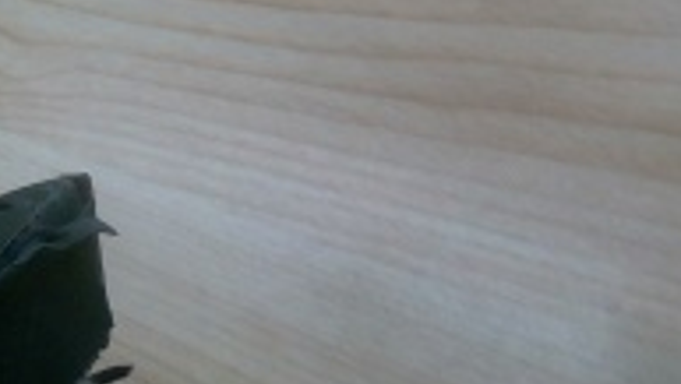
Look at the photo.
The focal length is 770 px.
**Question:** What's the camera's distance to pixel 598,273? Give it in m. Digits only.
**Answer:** 0.125

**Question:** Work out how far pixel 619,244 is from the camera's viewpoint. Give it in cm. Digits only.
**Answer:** 12.6

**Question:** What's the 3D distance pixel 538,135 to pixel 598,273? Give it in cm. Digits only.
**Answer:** 2.7

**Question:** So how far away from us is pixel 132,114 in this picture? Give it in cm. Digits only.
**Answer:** 14.8

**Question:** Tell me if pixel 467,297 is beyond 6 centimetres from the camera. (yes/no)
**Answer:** Yes.

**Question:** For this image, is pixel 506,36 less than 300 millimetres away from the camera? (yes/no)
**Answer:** Yes.

